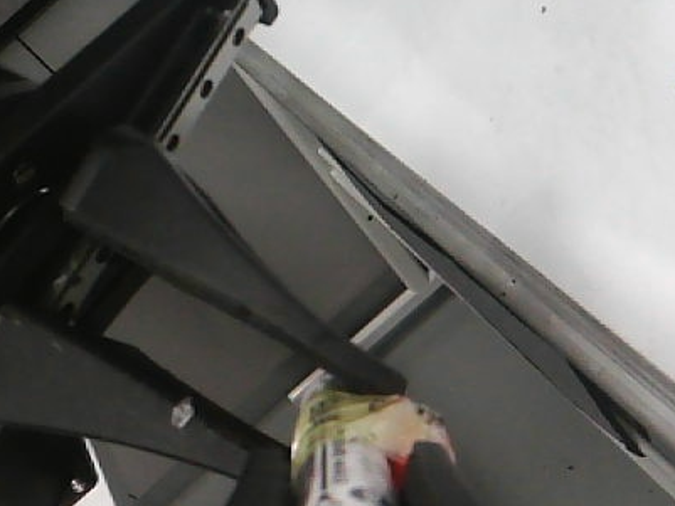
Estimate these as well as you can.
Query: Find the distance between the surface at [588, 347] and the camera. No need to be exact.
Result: 11 inches
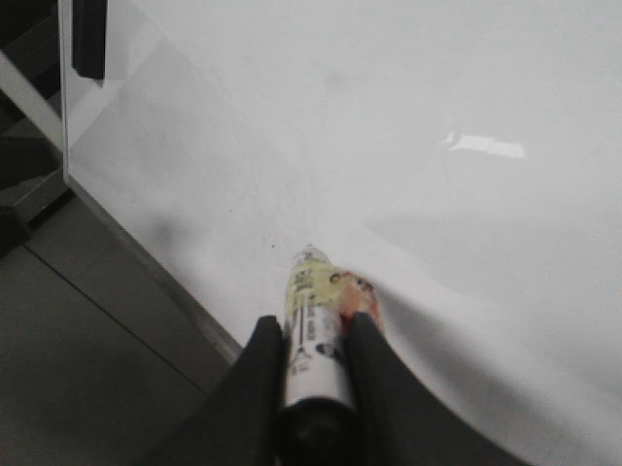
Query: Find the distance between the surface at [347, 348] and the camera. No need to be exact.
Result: 4 inches
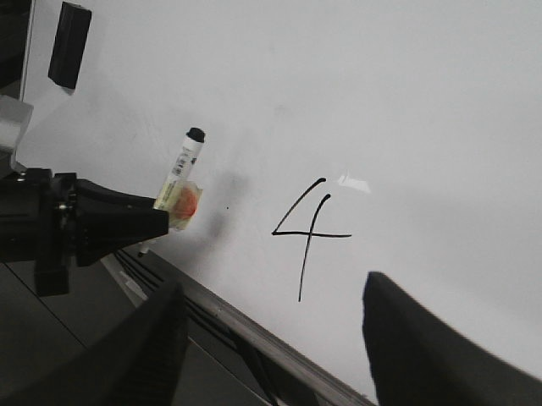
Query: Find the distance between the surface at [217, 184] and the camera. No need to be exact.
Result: 17 inches
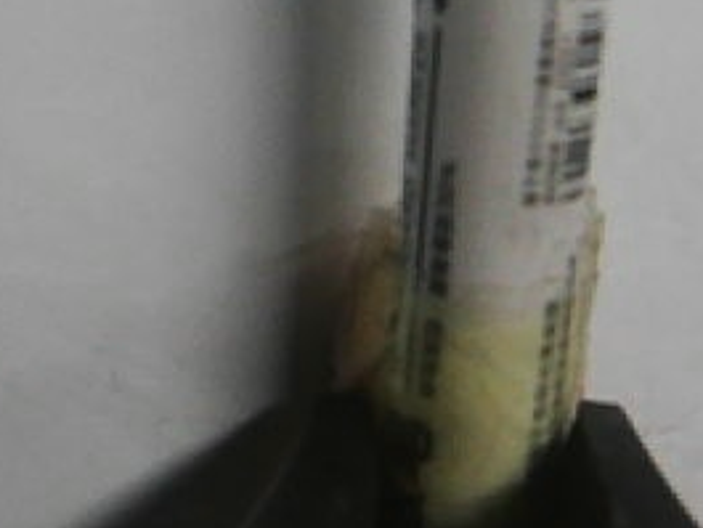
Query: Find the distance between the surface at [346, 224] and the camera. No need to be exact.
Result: 5 inches
